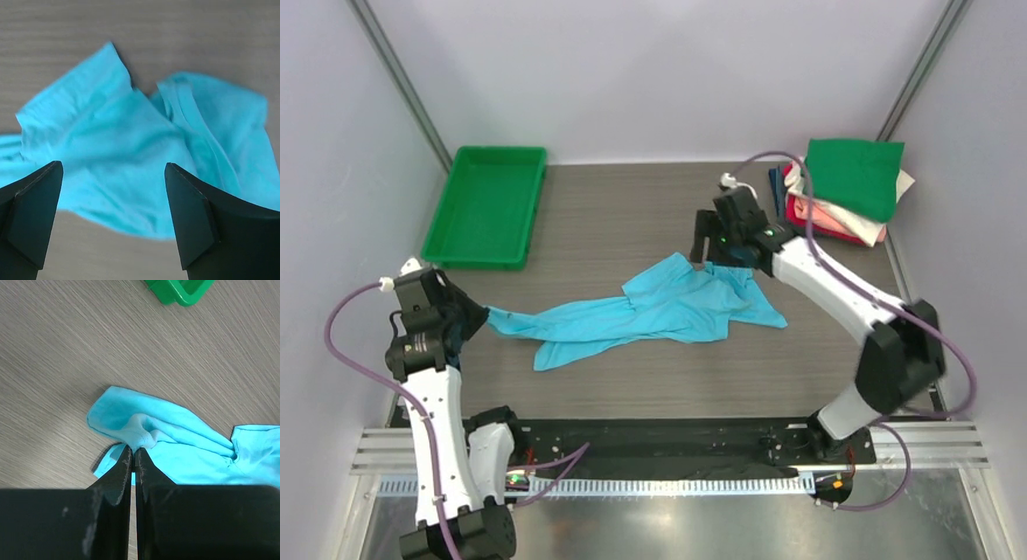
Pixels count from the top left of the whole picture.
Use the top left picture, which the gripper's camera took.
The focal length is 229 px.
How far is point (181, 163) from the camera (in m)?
0.242
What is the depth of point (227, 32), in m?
0.238
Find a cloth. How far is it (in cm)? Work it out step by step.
Position in the image: (122, 152)
Opposite edges: (105, 226), (126, 68)
Apparent size = √((126 - 105)² + (226 - 68)²) = 159 px
True size ≈ 20.6 cm
Depth = focal length · true size / apparent size = 229 · 20.6 / 159 = 29.7 cm
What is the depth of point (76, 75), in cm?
28.9
